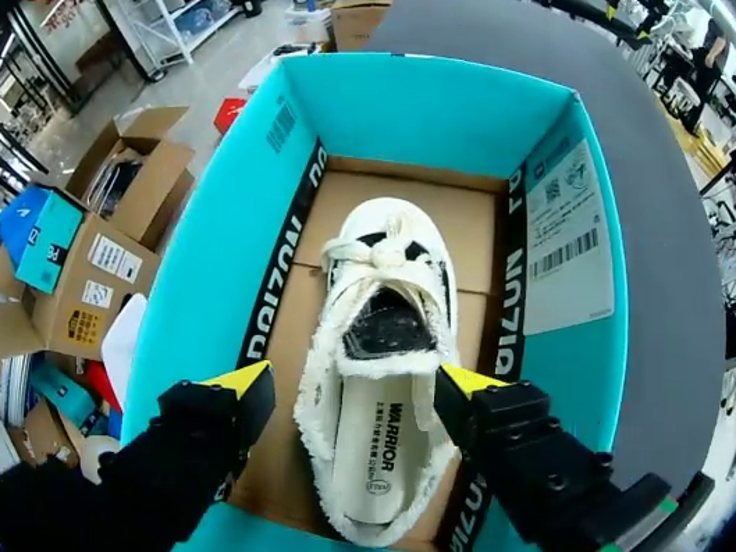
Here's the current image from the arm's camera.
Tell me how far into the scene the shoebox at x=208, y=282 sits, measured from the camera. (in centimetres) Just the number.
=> 14.3
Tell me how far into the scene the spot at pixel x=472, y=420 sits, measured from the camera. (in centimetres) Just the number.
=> 7.5
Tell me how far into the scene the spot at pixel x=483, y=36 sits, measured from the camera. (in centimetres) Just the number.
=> 39.3
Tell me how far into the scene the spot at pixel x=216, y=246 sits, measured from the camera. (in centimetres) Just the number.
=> 14.5
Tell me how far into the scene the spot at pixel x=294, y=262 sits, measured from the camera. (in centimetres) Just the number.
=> 26.3
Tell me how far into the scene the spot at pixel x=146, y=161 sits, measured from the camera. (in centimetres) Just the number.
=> 93.8
